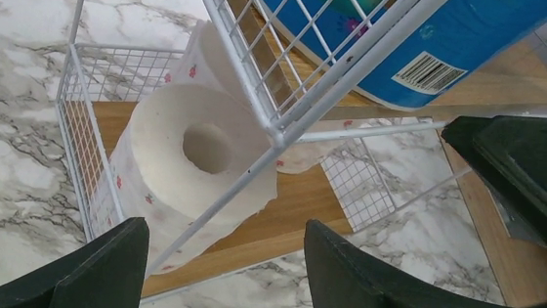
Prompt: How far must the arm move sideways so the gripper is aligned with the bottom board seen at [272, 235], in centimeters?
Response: right by 4.3 cm

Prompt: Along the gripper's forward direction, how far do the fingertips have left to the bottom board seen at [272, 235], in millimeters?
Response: 131 mm

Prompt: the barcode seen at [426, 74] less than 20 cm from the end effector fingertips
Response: yep

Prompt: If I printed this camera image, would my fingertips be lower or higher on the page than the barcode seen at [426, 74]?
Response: lower

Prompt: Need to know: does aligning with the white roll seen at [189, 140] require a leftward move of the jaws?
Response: yep

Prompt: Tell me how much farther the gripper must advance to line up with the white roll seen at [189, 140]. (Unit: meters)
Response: 0.109 m

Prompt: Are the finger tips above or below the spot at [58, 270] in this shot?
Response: above

